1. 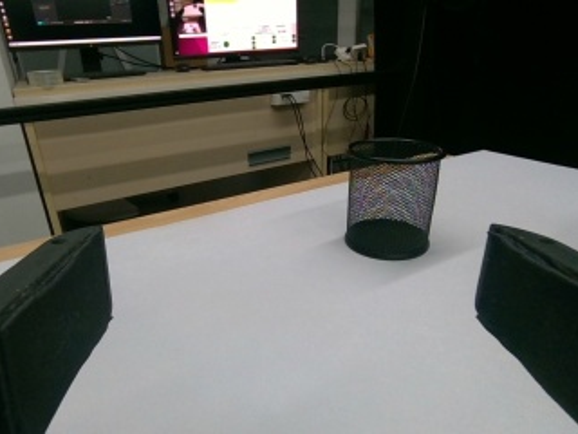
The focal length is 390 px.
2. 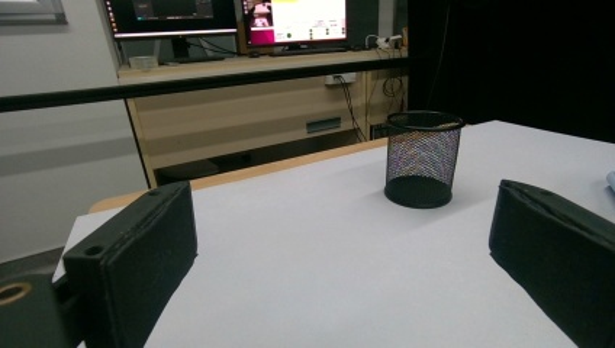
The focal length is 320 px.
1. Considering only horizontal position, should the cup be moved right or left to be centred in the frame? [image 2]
Left
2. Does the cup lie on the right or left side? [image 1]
Right
